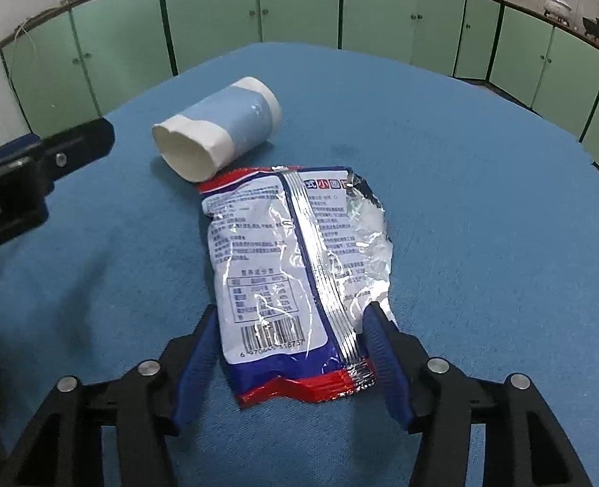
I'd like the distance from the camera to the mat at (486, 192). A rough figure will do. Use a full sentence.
The distance between the lens and the mat at (486, 192) is 18 centimeters.
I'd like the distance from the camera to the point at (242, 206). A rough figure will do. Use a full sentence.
The distance between the lens and the point at (242, 206) is 13 centimeters.
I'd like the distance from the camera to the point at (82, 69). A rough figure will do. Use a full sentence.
The distance between the lens and the point at (82, 69) is 94 centimeters.
